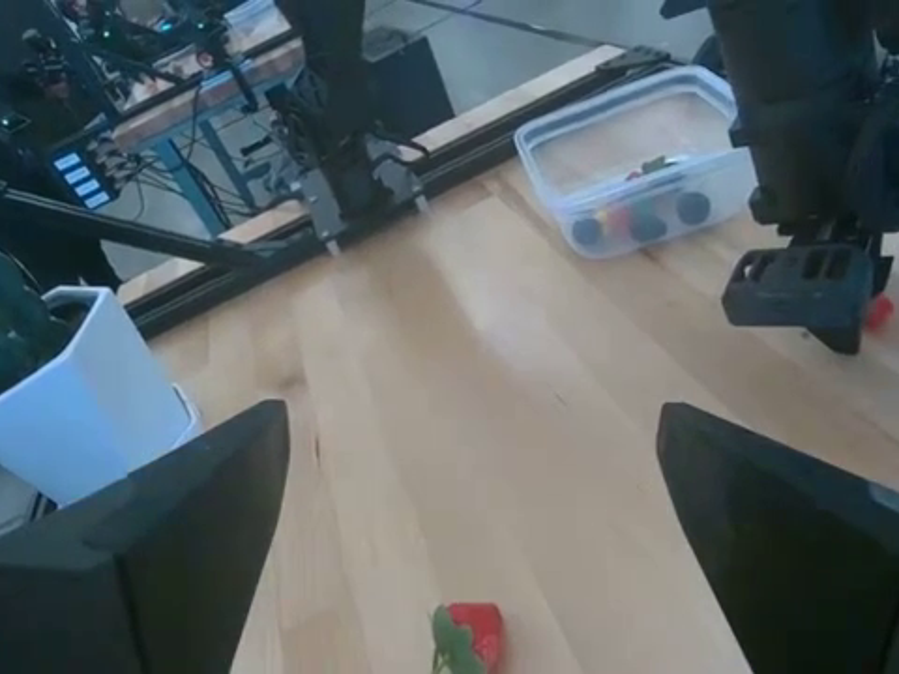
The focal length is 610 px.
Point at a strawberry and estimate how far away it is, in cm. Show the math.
Location: (467, 624)
Opposite edges: (435, 638), (502, 638)
Apparent size = 502 - 435 = 67 px
Actual size: about 3.1 cm
Distance from the camera = focal length * actual size / apparent size = 610 * 3.1 / 67 = 28.2 cm
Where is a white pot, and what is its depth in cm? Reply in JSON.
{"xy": [96, 414], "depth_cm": 40.1}
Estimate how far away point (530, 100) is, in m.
0.763
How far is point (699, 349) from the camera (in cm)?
38.2
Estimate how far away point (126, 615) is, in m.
0.057
